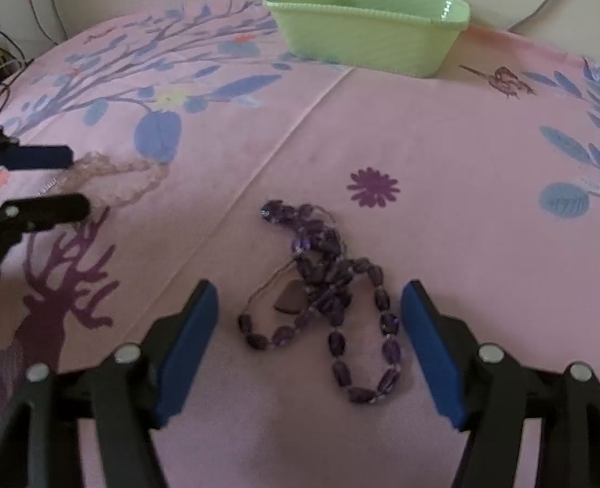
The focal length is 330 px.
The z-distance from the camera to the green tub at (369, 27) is 0.203 m.
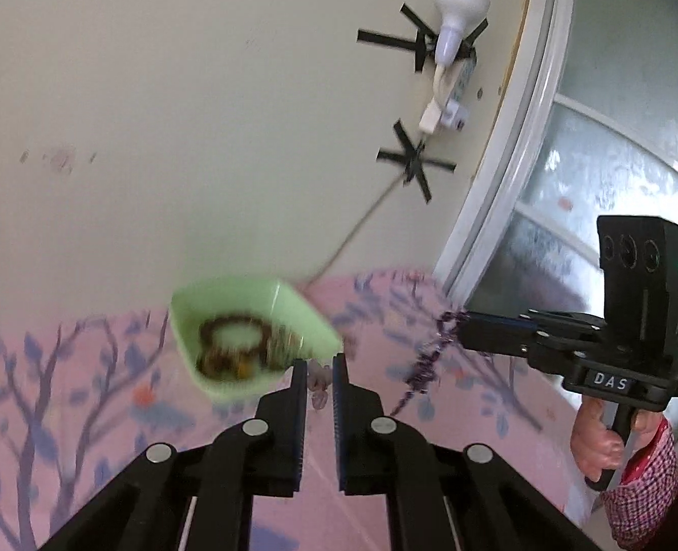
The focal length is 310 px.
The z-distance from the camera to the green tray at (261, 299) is 0.425 m.
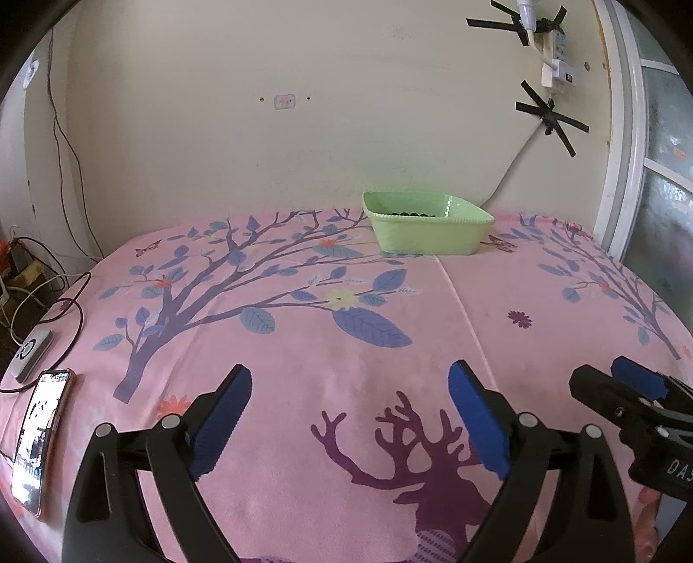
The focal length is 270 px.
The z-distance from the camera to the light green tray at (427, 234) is 0.305 m.
